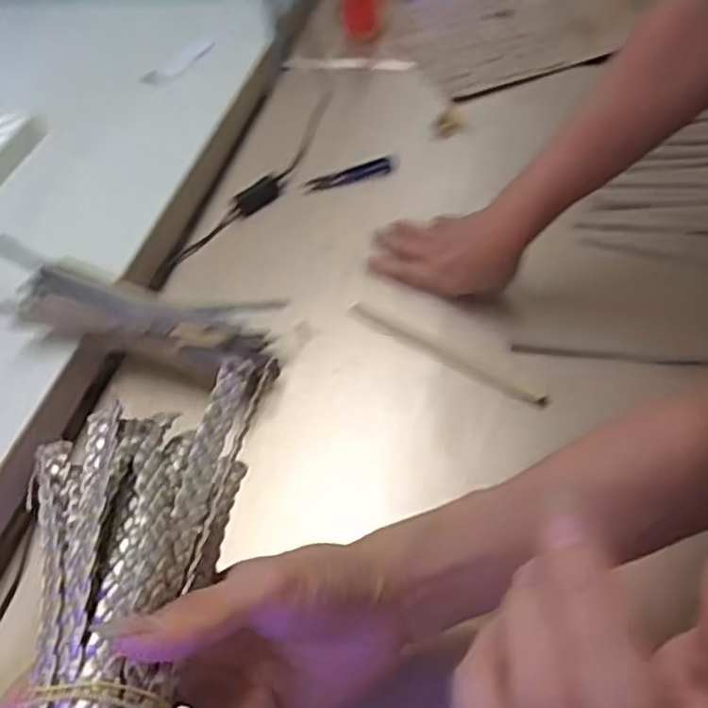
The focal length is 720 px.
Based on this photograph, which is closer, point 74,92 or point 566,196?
point 566,196

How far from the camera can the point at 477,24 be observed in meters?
0.947

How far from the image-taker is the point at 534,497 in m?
0.329

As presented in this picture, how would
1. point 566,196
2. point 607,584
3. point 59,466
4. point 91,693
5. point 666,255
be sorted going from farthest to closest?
point 666,255
point 566,196
point 59,466
point 91,693
point 607,584

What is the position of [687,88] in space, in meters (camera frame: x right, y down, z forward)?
(0.233, -0.185, 0.498)

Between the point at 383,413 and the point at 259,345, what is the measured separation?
11.7 cm

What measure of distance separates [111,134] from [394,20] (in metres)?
0.491

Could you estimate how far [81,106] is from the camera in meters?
1.115

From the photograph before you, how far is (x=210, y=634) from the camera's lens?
0.232 meters

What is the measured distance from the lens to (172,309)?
596 mm

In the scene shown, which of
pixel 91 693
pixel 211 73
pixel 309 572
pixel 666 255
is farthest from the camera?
pixel 211 73

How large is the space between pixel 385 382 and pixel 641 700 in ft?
1.460

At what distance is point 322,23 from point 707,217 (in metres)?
0.579

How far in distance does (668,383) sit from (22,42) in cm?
103.3

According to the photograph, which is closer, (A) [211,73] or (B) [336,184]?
(B) [336,184]

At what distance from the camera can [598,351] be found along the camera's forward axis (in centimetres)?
58.1

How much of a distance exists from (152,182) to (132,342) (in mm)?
700

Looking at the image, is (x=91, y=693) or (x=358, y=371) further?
(x=358, y=371)

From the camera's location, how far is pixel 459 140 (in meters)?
0.801

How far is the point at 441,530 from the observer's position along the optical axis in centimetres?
31.0

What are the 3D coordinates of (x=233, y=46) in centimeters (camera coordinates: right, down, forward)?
(-17.8, -45.3, 105.5)

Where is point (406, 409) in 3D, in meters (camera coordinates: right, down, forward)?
(0.042, 0.044, 0.576)

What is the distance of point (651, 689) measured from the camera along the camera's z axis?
6.00 inches
